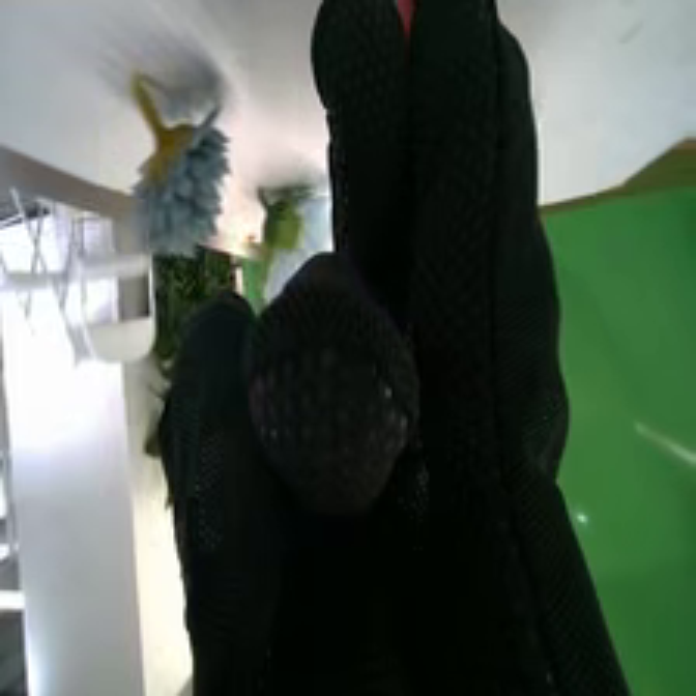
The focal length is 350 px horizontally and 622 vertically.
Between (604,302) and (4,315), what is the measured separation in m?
3.376

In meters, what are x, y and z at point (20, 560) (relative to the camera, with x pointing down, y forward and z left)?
(0.839, 2.415, 2.293)

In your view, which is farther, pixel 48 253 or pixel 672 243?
pixel 48 253

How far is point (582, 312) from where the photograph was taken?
1048mm

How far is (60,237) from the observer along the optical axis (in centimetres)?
223.0

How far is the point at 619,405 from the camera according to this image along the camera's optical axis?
1.041 meters

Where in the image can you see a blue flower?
(184, 184)

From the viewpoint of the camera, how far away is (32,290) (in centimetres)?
225.4

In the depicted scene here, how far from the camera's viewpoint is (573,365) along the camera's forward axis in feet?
3.478

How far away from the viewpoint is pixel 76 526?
2360 mm

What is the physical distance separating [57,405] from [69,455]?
0.207 m

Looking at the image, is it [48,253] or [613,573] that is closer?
[613,573]

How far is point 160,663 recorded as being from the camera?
96.39 inches

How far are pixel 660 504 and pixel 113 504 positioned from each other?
2844 mm

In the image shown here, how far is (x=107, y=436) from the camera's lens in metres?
2.323

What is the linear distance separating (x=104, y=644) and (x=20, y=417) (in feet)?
3.423

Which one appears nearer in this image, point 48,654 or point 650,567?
point 650,567

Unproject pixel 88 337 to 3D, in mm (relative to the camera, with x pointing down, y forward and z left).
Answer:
(-31, 2265, 1712)
